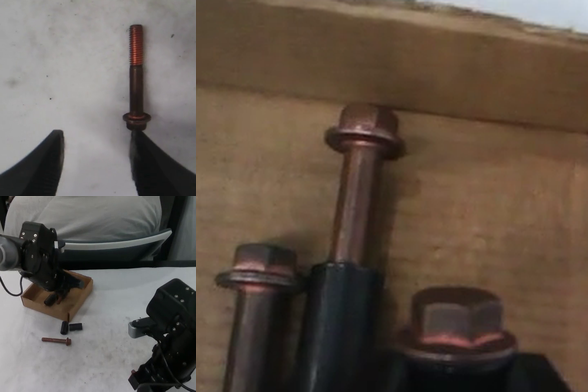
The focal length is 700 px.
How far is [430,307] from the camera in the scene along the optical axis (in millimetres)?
111

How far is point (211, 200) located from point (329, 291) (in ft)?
0.137

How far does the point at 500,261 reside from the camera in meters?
0.179

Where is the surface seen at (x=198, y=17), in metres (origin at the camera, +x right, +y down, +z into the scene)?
(-0.043, -0.040, 0.163)

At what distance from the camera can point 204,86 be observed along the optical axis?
0.617 feet

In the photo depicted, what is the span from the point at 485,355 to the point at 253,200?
0.302 feet

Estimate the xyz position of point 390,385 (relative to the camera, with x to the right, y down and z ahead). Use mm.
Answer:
(0, 27, 100)

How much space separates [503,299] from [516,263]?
0.010m

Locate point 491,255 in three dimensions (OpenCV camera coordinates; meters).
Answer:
(0.026, 0.015, 0.180)

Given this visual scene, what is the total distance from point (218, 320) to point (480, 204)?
0.233ft

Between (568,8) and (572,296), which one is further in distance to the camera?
(568,8)

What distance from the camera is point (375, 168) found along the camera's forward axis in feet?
0.567

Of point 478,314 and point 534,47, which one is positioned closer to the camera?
point 478,314

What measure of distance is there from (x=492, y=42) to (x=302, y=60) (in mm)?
47

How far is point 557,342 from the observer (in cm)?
17.4

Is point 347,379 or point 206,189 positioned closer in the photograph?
point 347,379

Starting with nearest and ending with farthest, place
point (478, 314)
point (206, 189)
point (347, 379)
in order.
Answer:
point (478, 314), point (347, 379), point (206, 189)

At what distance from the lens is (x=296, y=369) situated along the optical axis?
157 mm

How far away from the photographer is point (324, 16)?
0.158 metres

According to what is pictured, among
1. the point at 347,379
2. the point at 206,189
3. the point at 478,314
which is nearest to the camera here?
the point at 478,314

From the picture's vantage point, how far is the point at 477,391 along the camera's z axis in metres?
0.104

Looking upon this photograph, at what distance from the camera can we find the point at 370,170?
0.172 metres
